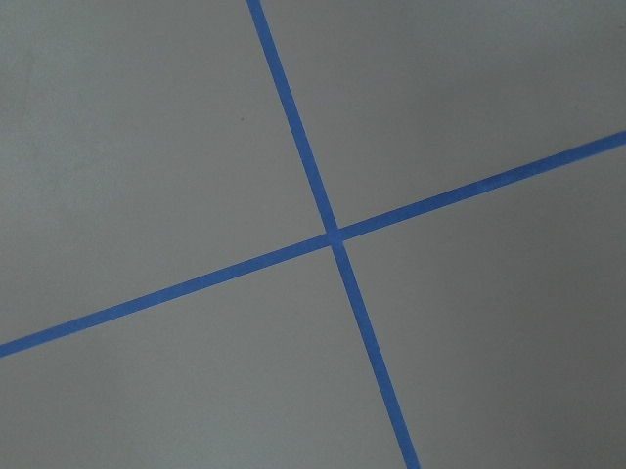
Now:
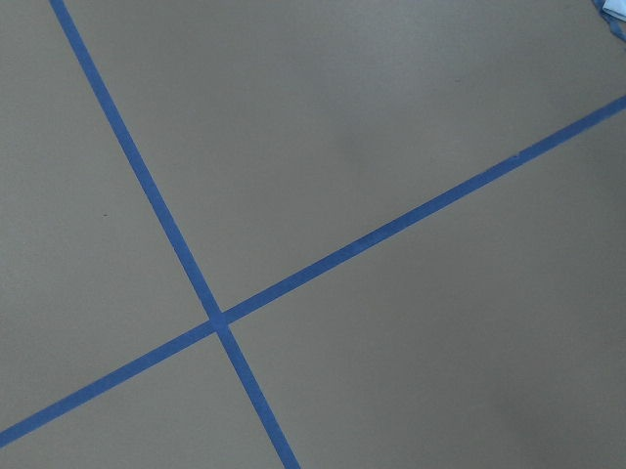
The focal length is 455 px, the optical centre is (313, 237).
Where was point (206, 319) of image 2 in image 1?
[323, 232]
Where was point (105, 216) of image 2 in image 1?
[241, 120]
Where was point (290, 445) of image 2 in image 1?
[385, 361]
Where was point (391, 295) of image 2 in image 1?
[508, 239]
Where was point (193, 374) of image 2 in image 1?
[304, 281]
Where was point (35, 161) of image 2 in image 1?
[183, 57]
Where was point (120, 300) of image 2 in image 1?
[247, 201]
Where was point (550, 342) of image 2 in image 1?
out of view
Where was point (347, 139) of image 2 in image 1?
[491, 74]
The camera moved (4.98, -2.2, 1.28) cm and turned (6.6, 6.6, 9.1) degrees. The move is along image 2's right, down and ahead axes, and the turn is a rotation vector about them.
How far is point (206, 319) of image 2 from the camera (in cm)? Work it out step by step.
Same point in image 1: (323, 232)
Lens distortion: small
Without the rotation = (323, 232) rotated by (-6.6, -6.6, -9.1) degrees = (274, 287)
Parallax in x = 274 - 206 = 68 px
Pixels from centre = 274 - 313 = -39 px
Depth = (focal length * move right - pixels from centre * move ahead) / parallax = (455 * 4.98 - (-39) * 1.28) / 68 = (2265.9 - (-49.92)) / 68 = 2315.82 / 68 = 34.1 cm
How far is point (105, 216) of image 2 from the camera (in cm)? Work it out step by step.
Same point in image 1: (241, 120)
Lens distortion: small
Without the rotation = (241, 120) rotated by (-6.6, -6.6, -9.1) degrees = (175, 189)
Parallax in x = 175 - 105 = 70 px
Pixels from centre = 175 - 313 = -138 px
Depth = (focal length * move right - pixels from centre * move ahead) / parallax = (455 * 4.98 - (-138) * 1.28) / 70 = (2265.9 - (-176.64)) / 70 = 2442.54 / 70 = 34.9 cm
